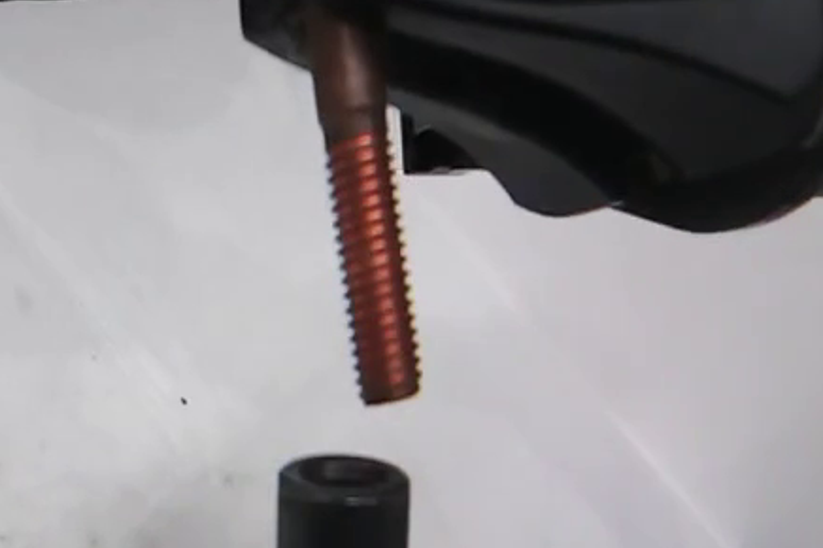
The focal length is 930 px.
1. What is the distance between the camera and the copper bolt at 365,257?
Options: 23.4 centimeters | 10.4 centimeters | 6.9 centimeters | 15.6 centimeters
10.4 centimeters
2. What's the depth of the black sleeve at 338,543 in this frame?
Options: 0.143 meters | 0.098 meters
0.098 meters
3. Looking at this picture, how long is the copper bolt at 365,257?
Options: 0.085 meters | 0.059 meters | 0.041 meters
0.041 meters
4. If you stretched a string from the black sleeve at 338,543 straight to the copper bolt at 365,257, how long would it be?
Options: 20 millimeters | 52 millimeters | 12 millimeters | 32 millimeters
32 millimeters
